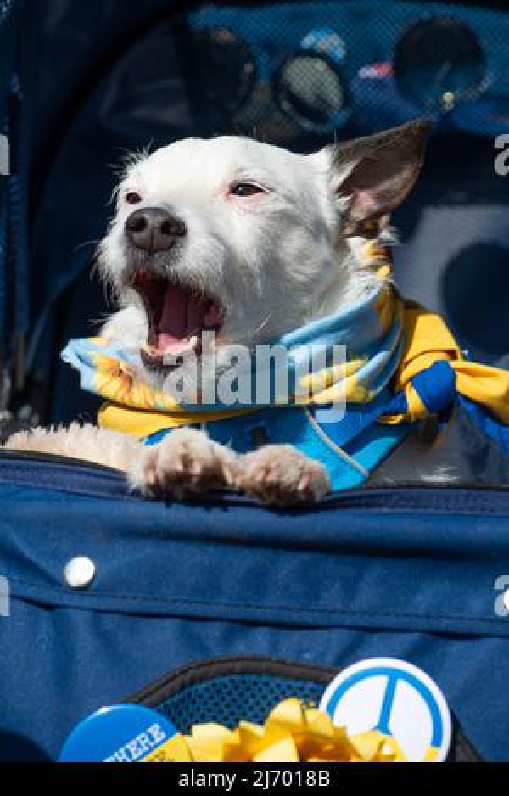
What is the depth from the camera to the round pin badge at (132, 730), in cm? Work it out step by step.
Edge pixels: (59, 755), (189, 755)
Physical size parallel to the image plane ~ 5.2 cm
Size in the image = 189 - 59 = 130 px
Focal length ~ 4430 px
Distance from the camera = focal length * physical size / size in the image = 4430 * 5.2 / 130 = 177.2 cm
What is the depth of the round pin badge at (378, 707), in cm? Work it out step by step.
Edge pixels: (325, 689), (451, 745)
Physical size parallel to the image plane ~ 5.5 cm
Size in the image = sqrt((451 - 325)**2 + (745 - 689)**2) = 138 px
Distance from the camera = focal length * physical size / size in the image = 4430 * 5.5 / 138 = 176.6 cm
